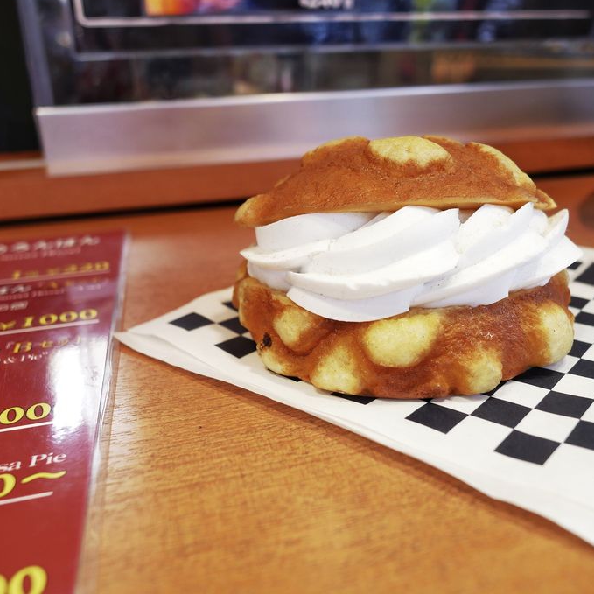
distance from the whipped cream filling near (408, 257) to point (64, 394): 4.3 in
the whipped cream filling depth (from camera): 9.4 in
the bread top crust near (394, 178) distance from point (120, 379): 4.1 in
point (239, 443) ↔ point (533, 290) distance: 4.0 in
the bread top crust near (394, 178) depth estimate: 9.7 in
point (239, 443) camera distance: 8.7 in
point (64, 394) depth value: 9.5 in
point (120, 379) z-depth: 10.1 in
